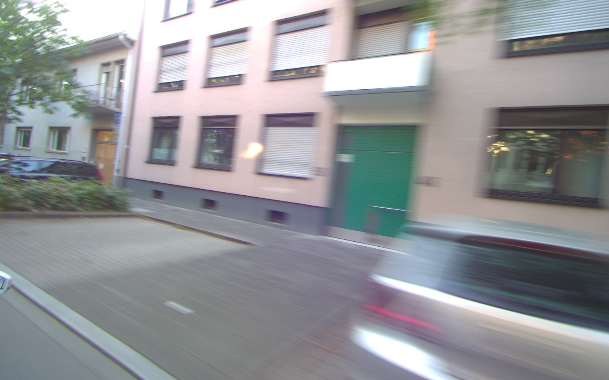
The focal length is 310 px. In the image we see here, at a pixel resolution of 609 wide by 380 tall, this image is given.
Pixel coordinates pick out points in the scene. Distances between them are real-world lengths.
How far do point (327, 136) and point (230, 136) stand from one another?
20.4ft

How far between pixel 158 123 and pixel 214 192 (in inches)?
187

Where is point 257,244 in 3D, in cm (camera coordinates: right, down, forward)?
(-115, 104, 736)

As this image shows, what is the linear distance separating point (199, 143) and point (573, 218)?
1147cm

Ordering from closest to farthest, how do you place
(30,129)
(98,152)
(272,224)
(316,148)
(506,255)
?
(506,255)
(316,148)
(272,224)
(98,152)
(30,129)

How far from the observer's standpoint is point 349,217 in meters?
9.01

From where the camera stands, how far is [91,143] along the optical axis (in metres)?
16.8

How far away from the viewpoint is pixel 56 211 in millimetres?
8426

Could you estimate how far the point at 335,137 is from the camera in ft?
30.2

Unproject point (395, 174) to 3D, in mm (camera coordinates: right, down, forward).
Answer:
(2383, -630, 8372)

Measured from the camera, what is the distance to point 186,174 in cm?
1229

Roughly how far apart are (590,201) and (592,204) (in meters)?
0.07

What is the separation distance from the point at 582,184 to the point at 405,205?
11.9 ft

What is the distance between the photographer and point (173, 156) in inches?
520

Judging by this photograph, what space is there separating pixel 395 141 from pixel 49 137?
71.2 ft

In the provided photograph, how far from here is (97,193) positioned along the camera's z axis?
30.9 ft

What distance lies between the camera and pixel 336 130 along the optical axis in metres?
9.21

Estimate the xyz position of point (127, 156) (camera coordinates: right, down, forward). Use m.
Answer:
(-8.23, -1.86, 14.44)

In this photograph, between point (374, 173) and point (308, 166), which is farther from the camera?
point (308, 166)

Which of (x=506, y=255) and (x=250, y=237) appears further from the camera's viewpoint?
(x=250, y=237)

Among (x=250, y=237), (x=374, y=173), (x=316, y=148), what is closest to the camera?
(x=250, y=237)

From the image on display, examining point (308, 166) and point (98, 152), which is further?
point (98, 152)

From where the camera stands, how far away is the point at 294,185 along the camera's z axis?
9.66 metres
